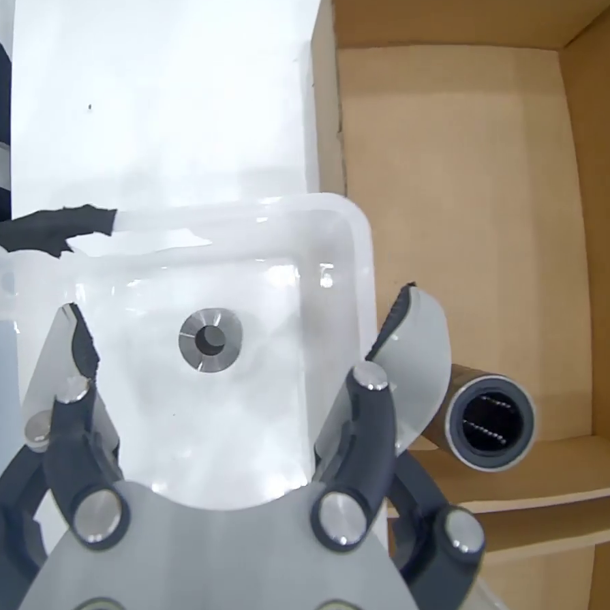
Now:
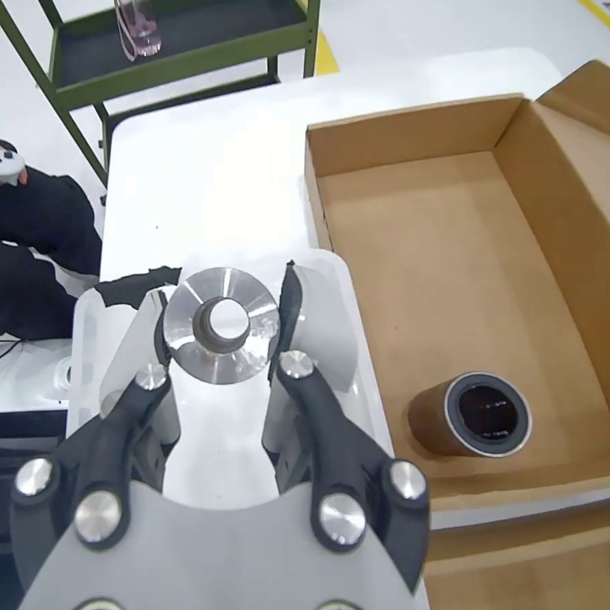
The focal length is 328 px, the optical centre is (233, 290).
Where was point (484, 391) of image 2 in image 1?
[493, 392]
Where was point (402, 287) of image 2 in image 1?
[413, 231]
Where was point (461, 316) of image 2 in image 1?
[474, 276]
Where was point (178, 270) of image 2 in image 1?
[110, 214]
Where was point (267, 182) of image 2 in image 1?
[253, 48]
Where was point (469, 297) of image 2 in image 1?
[489, 253]
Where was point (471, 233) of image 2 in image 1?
[511, 167]
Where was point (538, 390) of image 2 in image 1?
[531, 367]
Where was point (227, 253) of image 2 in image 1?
[190, 159]
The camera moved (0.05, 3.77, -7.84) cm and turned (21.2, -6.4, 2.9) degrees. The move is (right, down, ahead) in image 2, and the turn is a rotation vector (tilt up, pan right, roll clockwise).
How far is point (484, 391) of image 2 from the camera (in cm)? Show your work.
In image 1: (493, 392)
Lens distortion: too large to triangulate
Estimated depth ≈ 20.1 cm
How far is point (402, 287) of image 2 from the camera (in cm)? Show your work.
In image 1: (413, 231)
Lens distortion: small
Corrected for the turn = (413, 231) rotated by (-21.2, 6.4, -2.9) degrees = (463, 343)
Shift in x = 463 - 402 = 61 px
Pixels from centre = 463 - 233 = 230 px
Depth = (focal length × move right - pixels from centre × move ahead) / shift = (328 × 0.05 - 230 × (-7.84)) / 61 = (16.4 - (-1803.2)) / 61 = 1819.6 / 61 = 29.8 cm
